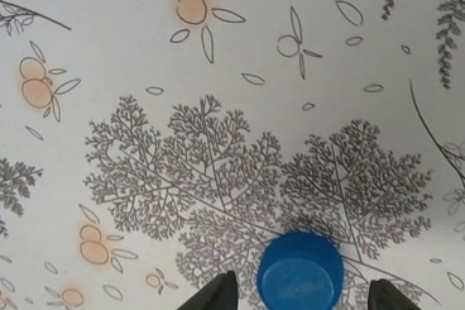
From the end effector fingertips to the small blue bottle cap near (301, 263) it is 2 centimeters.
